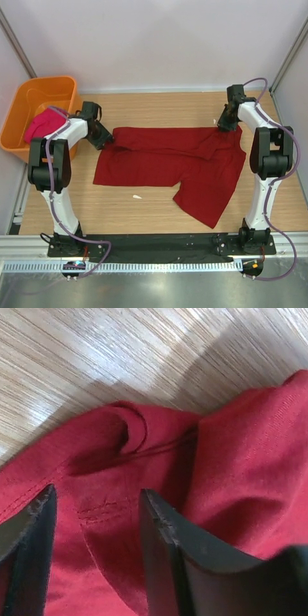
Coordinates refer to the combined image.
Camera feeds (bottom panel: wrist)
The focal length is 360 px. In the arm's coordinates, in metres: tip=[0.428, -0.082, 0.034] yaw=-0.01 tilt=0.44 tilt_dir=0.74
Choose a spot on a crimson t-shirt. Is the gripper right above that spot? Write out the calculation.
Crimson t-shirt: at (249, 468)
Spot straight below the gripper: (91, 475)
Error right in the picture ≈ 0.053 m
Error up in the picture ≈ 0.015 m
Picture right, in the arm's axes = (cos(yaw), sin(yaw)) = (cos(-0.01), sin(-0.01)) = (1.000, -0.010)
Picture up, in the arm's axes = (-sin(yaw), cos(yaw)) = (0.010, 1.000)
Move = error right × picture right + error up × picture up = 0.053 × (1.000, -0.010) + 0.015 × (0.010, 1.000) = (0.053, 0.014) m
Target = tip + move = (0.428, -0.082) + (0.053, 0.014) = (0.481, -0.068) m
Length of the move = √(0.053² + 0.014²) = 0.055 m
Lined up (within 0.02 m)? 0.055 ≥ 0.02, so no
